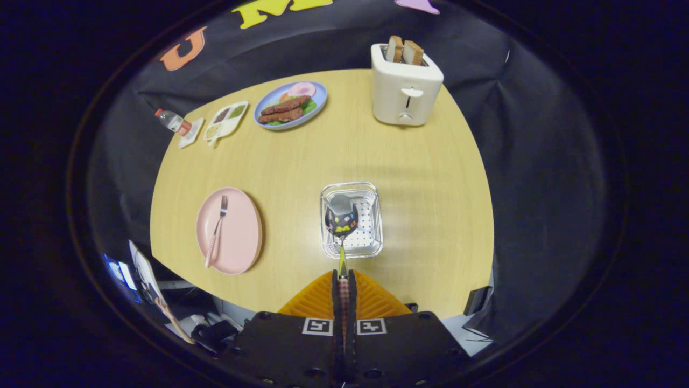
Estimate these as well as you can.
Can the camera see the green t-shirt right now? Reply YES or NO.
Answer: NO
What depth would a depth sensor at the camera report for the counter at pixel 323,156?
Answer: 353 mm.
